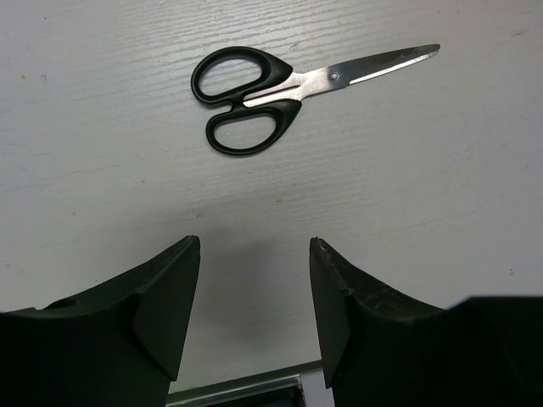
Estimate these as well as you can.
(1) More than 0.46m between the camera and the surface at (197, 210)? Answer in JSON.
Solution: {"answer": false}
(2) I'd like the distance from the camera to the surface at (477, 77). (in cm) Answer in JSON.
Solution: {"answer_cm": 21.7}
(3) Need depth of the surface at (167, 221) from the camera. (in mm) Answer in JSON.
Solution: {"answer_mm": 223}
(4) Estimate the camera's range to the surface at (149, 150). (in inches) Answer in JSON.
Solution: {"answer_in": 8.3}
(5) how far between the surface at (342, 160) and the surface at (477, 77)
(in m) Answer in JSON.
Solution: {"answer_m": 0.104}
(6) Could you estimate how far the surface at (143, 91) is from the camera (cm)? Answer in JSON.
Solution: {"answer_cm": 20.2}
